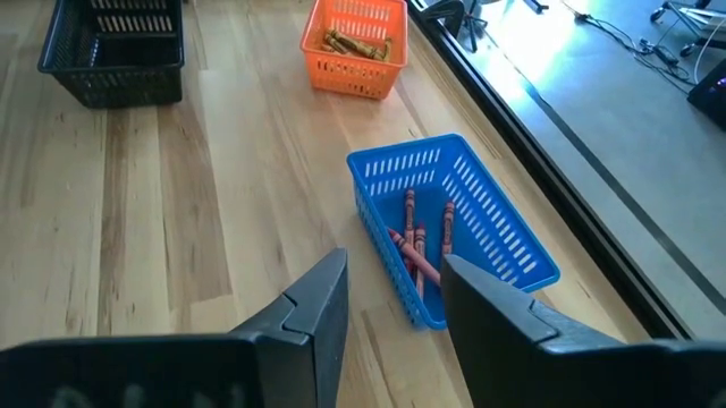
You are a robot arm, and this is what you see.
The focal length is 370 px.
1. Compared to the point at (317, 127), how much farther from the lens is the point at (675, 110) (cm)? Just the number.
178.7
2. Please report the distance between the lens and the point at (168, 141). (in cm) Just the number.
35.0
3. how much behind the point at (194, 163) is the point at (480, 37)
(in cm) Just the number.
199.2
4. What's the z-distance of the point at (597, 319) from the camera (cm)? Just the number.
31.3
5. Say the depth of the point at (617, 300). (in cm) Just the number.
32.7
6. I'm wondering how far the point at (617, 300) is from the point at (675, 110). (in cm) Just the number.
253.2
